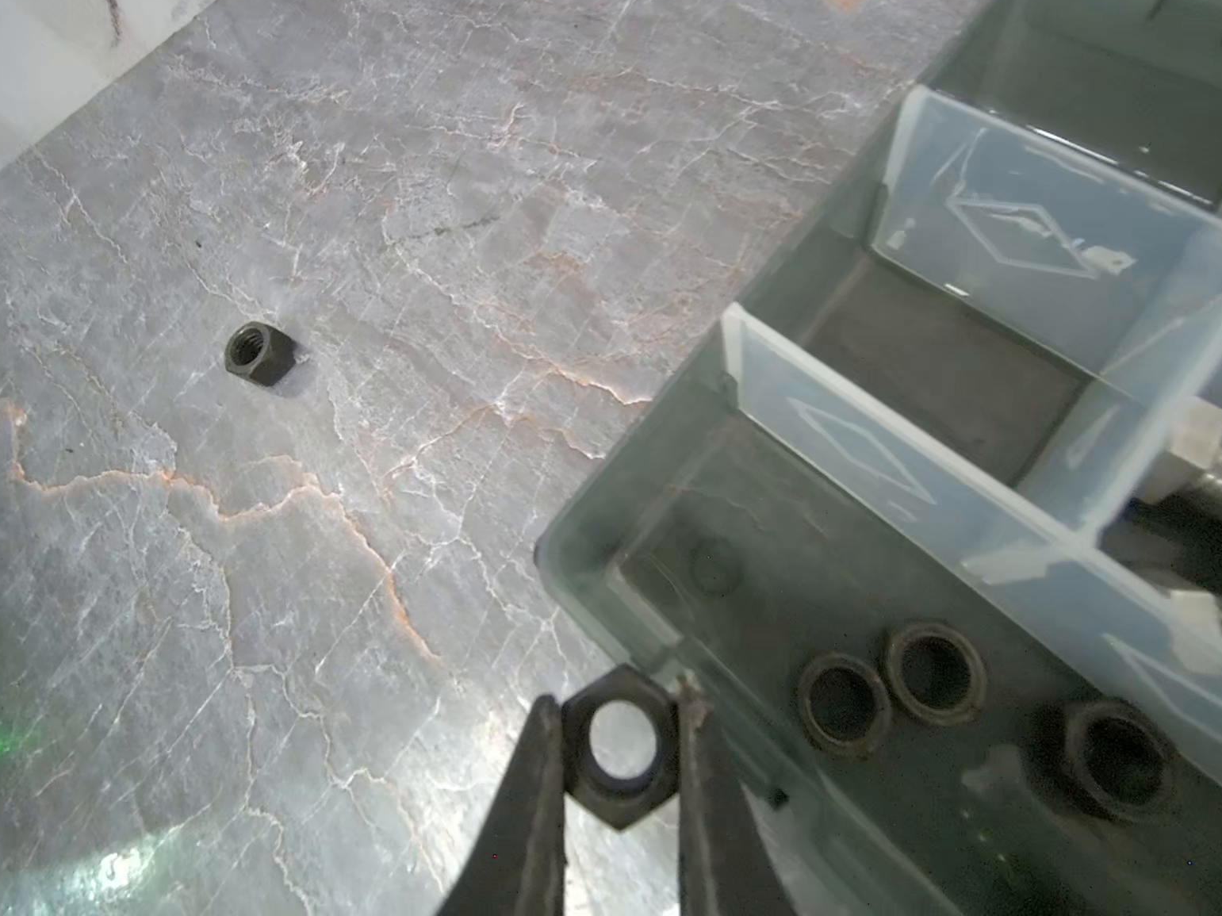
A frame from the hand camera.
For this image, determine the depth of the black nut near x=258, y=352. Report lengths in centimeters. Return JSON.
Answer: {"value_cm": 21.4}
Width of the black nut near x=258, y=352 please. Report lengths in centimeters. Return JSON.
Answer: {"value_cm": 2.6}
